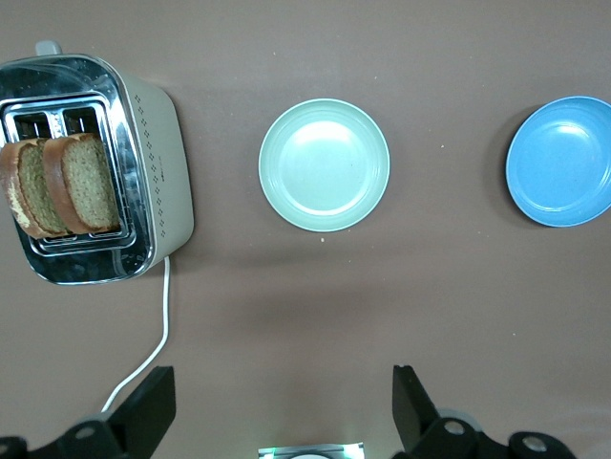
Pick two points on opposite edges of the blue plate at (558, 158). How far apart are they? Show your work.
Actual size ≈ 19.3 cm
Edges: (558, 99), (558, 226)
Size in pixels = 226 − 99 = 127 px
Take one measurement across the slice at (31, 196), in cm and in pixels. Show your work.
Actual size ≈ 9.8 cm
Edges: (18, 142), (42, 237)
Size in pixels = √((42 − 18)² + (237 − 142)²) = 98 px
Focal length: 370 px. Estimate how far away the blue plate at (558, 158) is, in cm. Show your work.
Depth = focal length × actual size ÷ size in pixels = 370 × 19.3 ÷ 127 = 56.2 cm
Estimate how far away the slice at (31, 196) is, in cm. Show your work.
Depth = focal length × actual size ÷ size in pixels = 370 × 9.8 ÷ 98 = 37.0 cm
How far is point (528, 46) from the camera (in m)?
0.551
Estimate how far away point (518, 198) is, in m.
0.577
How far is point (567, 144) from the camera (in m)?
0.573
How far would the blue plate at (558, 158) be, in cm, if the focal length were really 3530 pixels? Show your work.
Depth = focal length × actual size ÷ size in pixels = 3530 × 19.3 ÷ 127 = 536.4 cm
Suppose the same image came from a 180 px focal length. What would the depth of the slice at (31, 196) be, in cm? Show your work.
Depth = focal length × actual size ÷ size in pixels = 180 × 9.8 ÷ 98 = 18.0 cm
